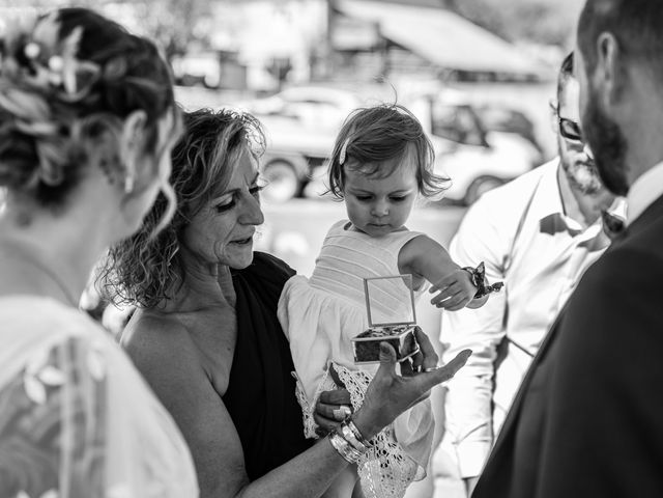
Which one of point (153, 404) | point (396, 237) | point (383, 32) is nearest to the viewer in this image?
point (153, 404)

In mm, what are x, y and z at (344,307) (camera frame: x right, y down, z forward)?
(39, 178, 2930)

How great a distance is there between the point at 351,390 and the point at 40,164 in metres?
1.38

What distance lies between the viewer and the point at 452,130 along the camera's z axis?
56.2 ft

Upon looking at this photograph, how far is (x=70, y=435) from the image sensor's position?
1410 millimetres

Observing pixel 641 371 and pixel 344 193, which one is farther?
pixel 344 193

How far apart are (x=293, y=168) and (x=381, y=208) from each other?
14375 millimetres

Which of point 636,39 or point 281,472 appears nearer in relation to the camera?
point 636,39

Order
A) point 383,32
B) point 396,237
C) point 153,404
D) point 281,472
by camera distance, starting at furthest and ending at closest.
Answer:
point 383,32
point 396,237
point 281,472
point 153,404

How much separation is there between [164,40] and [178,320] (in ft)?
64.3

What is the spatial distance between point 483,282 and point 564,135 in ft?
2.34

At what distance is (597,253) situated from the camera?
11.6 ft

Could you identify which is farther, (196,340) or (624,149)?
(196,340)

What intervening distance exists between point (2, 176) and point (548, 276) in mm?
2409

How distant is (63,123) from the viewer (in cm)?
156

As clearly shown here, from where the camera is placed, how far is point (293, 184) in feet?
56.7

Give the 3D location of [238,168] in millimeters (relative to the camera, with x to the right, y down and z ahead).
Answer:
(-260, -226, 2711)

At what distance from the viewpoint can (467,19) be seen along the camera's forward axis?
33531 mm

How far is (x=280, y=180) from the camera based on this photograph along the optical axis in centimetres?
1738

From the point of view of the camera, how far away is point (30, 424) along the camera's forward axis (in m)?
1.41

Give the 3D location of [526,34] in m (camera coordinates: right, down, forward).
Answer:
(7.66, -8.40, 37.88)

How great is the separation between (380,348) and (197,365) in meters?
0.49

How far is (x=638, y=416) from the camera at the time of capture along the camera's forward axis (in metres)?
1.57
